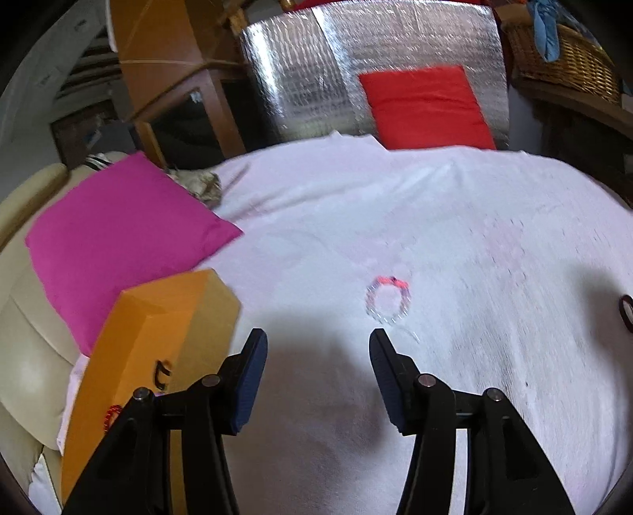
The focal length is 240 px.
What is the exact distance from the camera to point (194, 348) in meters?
0.18

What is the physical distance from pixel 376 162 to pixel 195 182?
0.39 metres

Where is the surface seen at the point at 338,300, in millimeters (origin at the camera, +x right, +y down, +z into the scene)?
(23, 29, 243)

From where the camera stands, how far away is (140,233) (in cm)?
32.6

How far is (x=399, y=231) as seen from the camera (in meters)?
0.30

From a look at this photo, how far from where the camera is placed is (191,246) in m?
0.37

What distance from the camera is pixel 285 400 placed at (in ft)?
0.58

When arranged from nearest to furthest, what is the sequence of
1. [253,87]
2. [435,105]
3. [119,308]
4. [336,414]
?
[336,414] < [119,308] < [435,105] < [253,87]

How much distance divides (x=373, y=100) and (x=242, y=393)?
87.7 centimetres

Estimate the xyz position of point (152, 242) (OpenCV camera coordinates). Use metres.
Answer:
(-0.271, -0.048, 0.333)

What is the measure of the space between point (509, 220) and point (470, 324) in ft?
0.69

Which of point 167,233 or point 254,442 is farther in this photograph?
point 167,233

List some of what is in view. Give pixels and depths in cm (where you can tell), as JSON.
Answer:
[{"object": "pink clasp", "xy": [389, 297], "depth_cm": 22.9}, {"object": "orange box", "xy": [158, 349], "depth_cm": 24.8}, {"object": "cream sofa", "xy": [28, 357]}, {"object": "silver foil panel", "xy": [317, 75], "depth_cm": 66.5}, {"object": "magenta pillow", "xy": [119, 234], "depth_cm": 30.4}, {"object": "wicker basket", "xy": [566, 60]}]

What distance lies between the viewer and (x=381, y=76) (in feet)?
1.96

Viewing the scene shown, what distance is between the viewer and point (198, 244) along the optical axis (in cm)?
38.0

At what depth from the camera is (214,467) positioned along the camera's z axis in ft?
0.13

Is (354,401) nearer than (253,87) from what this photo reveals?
Yes

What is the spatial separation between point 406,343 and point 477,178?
0.39 metres
